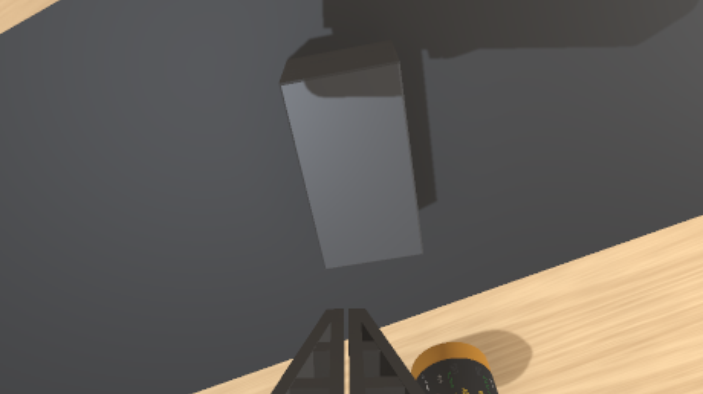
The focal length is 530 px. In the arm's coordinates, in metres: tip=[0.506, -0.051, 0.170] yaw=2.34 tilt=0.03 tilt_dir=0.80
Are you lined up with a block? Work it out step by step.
Block: at (353, 153)
Where the gripper would land: (343, 151)
Offset right in the picture ≈ 0.005 m
Offset up in the picture ≈ -0.001 m
Picture right, in the arm's axes = (cos(yaw), sin(yaw)) = (cos(2.34), sin(2.34)) = (-0.696, 0.718)
Picture up, in the arm's axes = (-sin(yaw), cos(yaw)) = (-0.718, -0.696)
Move = offset right * picture right + offset up * picture up = 0.005 * (-0.696, 0.718) + (-0.001) * (-0.718, -0.696) = (-0.003, 0.004) m
Target = tip + move = (0.506, -0.051) + (-0.003, 0.004) = (0.503, -0.047) m
Length of the move = sqrt((-0.003)^2 + 0.004^2) = 0.005 m
Lined up (within 0.02 m)? 0.005 < 0.02, so yes
